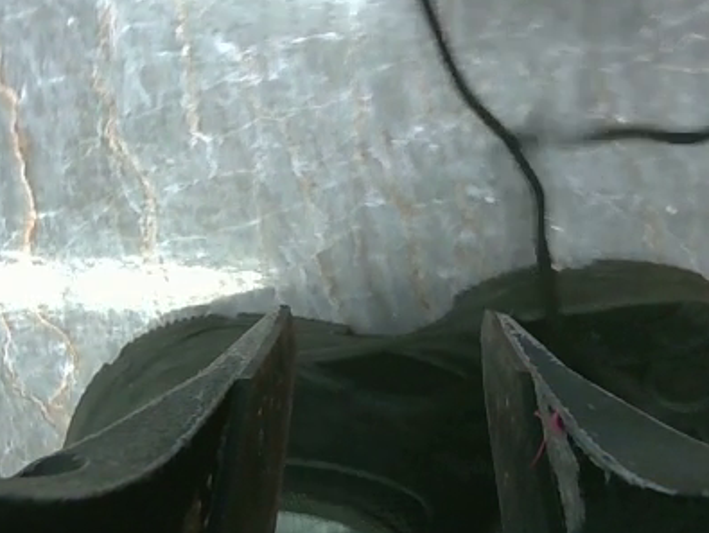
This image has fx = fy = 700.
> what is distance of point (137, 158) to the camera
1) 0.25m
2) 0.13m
1
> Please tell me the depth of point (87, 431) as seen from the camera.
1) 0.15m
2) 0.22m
2
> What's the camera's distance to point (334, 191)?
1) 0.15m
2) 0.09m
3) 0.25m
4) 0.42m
3
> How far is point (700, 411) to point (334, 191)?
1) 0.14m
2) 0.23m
1
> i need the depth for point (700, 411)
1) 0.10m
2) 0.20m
2
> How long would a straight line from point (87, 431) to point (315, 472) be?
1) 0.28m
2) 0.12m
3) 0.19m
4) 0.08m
4
